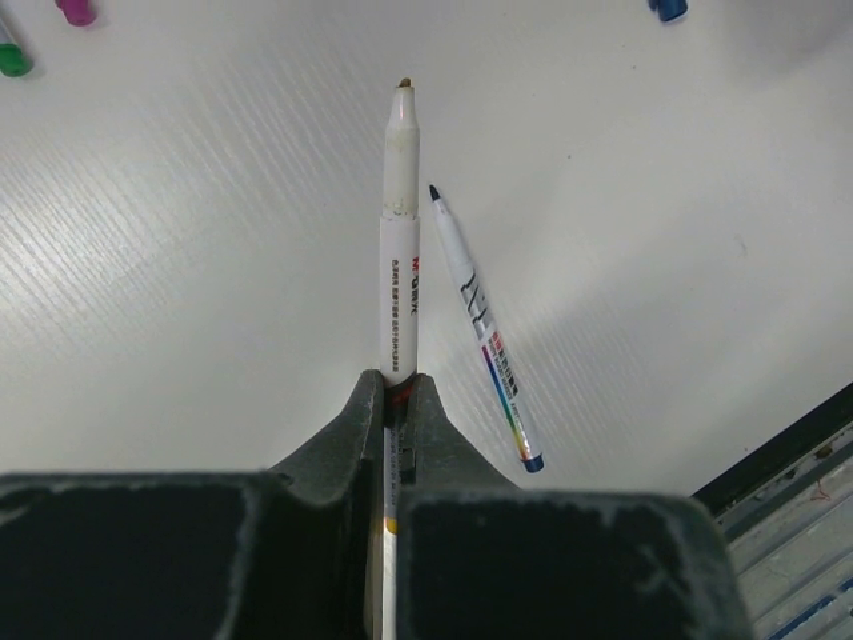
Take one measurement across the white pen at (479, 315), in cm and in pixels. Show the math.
Real size ≈ 13.4 cm
Opposite edges: (431, 186), (538, 470)
Size in pixels = √((538 − 431)² + (470 − 186)²) = 303 px
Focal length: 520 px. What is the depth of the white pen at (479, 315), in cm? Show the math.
Distance from the camera = focal length × real size / size in pixels = 520 × 13.4 / 303 = 23.0 cm
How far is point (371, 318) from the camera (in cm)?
22.4
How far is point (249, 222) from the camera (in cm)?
21.2
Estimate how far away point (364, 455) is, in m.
0.09
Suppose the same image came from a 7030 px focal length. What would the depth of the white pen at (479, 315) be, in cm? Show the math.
Distance from the camera = focal length × real size / size in pixels = 7030 × 13.4 / 303 = 310.9 cm
